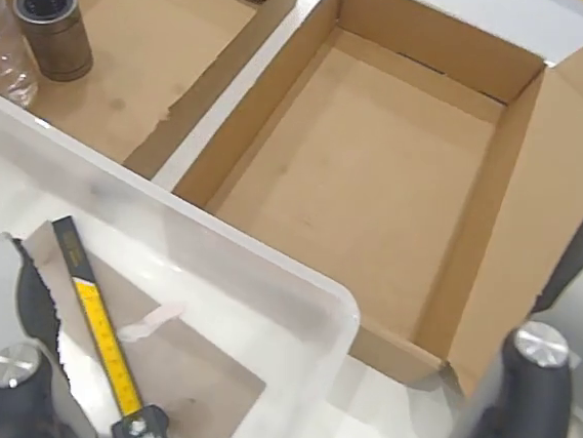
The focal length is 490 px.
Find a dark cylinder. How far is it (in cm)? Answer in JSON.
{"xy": [46, 8], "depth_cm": 42.4}
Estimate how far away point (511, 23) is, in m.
1.875
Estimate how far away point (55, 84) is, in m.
0.450
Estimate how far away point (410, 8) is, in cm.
47.4
